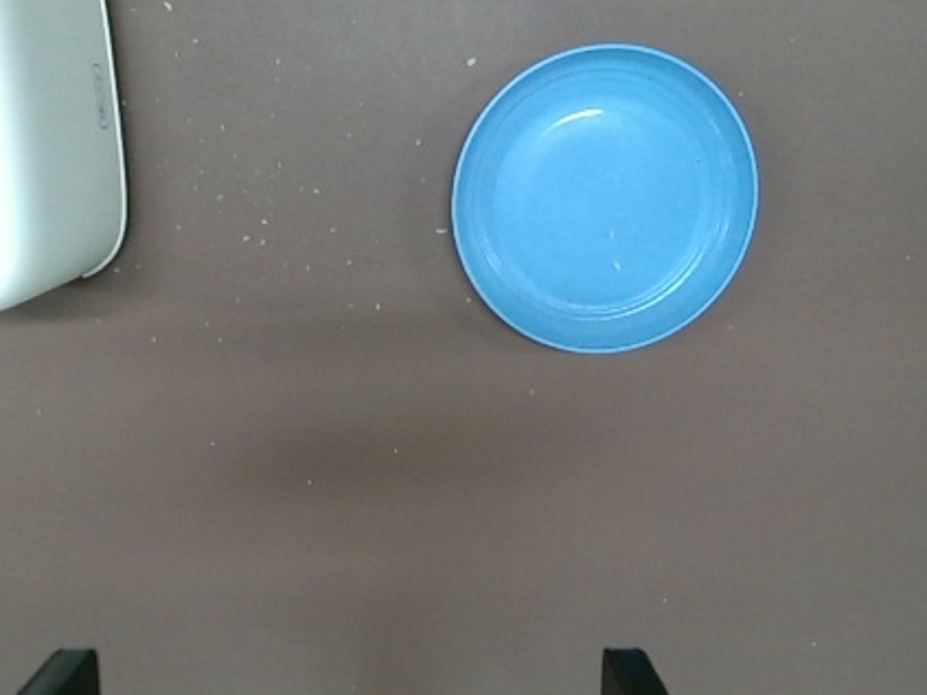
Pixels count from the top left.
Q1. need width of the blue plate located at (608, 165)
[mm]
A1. 197 mm

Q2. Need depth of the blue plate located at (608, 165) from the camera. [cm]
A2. 56 cm

